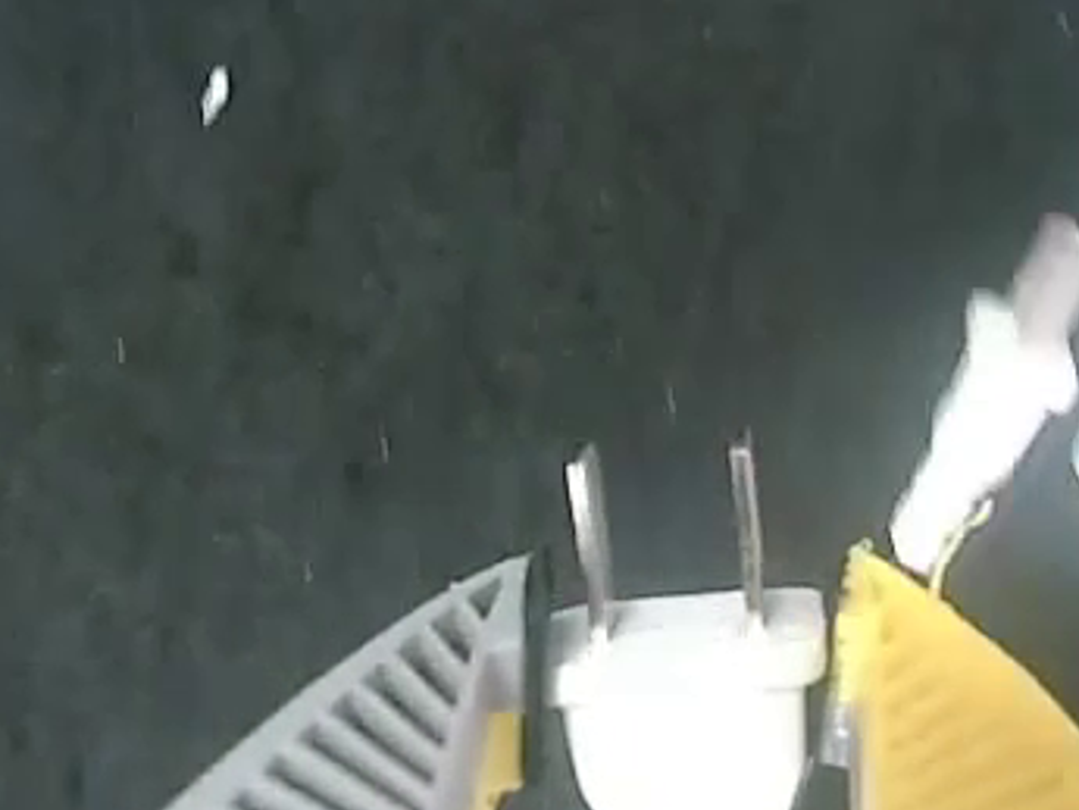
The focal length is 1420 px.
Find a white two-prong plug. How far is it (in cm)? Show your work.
Position in the image: (677, 692)
Endpoints: (570, 747), (805, 747)
Size in the image = 805 - 570 = 235 px
Real size ≈ 2.1 cm
Distance from the camera = focal length × real size / size in the image = 1420 × 2.1 / 235 = 12.7 cm
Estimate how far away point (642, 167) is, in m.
0.195
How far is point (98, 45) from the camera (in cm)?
19.1
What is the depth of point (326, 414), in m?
0.205
